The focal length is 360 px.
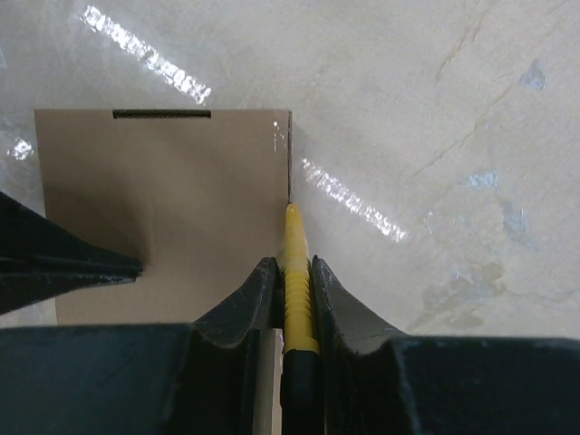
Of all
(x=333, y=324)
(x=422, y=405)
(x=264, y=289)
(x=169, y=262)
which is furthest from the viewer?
(x=169, y=262)

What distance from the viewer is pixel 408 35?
0.703 ft

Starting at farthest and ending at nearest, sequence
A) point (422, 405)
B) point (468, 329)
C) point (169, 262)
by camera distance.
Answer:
point (468, 329), point (169, 262), point (422, 405)

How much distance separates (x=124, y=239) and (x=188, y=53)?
4.51 inches

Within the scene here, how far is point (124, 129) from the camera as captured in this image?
18.3 cm

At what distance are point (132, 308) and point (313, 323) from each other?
0.138 metres

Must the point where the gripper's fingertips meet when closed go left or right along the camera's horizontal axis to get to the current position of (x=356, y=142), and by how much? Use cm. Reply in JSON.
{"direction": "right", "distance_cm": 3.8}

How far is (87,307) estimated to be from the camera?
19.7cm

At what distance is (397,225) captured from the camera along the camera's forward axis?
9.11 inches

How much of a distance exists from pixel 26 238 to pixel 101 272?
43 mm

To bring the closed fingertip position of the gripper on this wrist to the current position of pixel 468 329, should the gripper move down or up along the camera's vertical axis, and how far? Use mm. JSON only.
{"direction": "down", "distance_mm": 56}

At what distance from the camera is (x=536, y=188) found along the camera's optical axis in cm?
23.2

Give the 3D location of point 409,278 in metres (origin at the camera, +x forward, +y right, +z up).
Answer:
(0.237, 0.075, -0.037)

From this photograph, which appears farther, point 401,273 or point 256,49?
point 401,273

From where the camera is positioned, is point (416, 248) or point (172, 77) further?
point (416, 248)

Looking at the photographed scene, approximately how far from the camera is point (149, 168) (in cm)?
18.7

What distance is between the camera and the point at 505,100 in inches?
8.76

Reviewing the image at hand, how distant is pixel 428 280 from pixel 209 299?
0.142 meters

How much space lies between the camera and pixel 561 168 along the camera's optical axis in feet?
0.757

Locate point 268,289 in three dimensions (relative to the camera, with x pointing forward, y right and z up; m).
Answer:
(0.106, -0.009, -0.020)

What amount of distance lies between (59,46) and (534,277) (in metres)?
0.335

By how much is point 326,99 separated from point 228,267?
11.7 cm

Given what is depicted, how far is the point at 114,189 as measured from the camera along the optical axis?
18.7 cm

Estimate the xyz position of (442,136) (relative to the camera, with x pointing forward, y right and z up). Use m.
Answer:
(0.224, 0.092, 0.055)

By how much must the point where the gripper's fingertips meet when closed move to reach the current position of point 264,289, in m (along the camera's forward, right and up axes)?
(-0.044, -0.008, -0.002)

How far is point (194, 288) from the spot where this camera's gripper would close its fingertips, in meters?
0.076

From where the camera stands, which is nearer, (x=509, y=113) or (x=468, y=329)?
(x=509, y=113)
